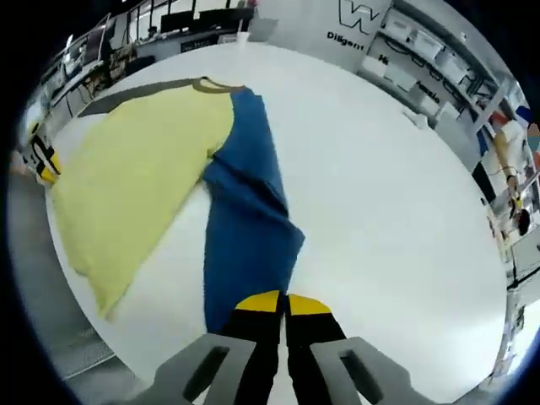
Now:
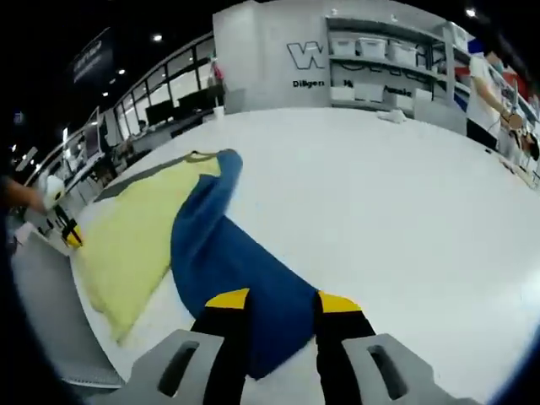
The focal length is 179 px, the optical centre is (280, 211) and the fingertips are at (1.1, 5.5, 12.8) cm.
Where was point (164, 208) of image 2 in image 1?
[162, 144]
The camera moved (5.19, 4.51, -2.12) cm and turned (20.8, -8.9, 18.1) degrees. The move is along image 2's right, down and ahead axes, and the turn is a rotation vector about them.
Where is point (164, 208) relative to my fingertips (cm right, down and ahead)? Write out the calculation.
Match in image 1: (162, 144)
Lens distortion: too large to triangulate
Depth by eye ≈ 25.7 cm
Right of the camera ≈ -19.8 cm
Down from the camera ≈ -0.4 cm
From the fingertips = (right, down, depth) - fingertips = (-19.8, -0.4, 25.7) - (1.1, 5.5, 12.8) = (-20.9, -5.9, 12.9) cm
Between the fingers? no
